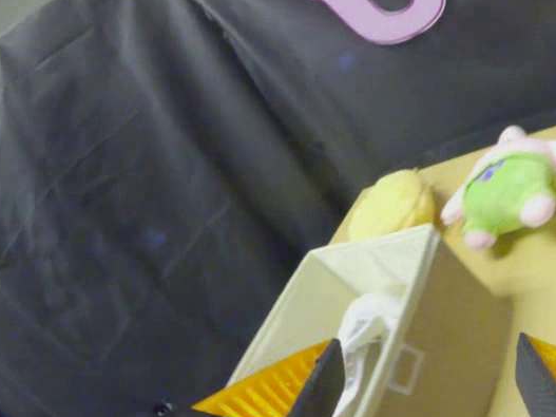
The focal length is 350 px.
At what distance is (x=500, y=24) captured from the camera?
50.4 centimetres

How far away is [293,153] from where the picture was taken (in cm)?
100.5

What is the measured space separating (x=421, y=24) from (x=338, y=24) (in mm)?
214

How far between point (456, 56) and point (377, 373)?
2.420 feet

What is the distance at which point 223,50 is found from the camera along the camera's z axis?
942mm

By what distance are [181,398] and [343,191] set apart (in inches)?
33.09

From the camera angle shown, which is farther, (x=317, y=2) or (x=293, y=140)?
(x=293, y=140)

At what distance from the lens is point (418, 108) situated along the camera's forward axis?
777 mm

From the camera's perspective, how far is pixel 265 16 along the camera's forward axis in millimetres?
845

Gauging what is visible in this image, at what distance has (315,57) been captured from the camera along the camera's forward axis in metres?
0.850

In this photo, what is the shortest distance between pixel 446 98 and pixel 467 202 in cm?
46.6

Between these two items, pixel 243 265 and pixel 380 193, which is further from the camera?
pixel 243 265

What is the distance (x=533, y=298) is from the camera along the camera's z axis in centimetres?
28.4

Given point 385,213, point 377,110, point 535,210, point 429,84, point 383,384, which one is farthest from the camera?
point 377,110

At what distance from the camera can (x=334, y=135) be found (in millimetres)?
967

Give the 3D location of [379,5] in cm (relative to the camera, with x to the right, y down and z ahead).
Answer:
(17.3, -53.1, 64.6)

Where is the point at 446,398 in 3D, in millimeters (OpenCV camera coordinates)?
(113, 172, 208)

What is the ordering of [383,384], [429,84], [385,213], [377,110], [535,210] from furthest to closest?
[377,110]
[429,84]
[385,213]
[535,210]
[383,384]

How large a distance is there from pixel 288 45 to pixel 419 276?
0.861 m

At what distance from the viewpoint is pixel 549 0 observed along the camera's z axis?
39.5 cm

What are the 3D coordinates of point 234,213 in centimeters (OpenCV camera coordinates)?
(-11.9, 1.5, 93.8)

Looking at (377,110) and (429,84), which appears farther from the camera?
(377,110)

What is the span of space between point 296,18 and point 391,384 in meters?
0.925
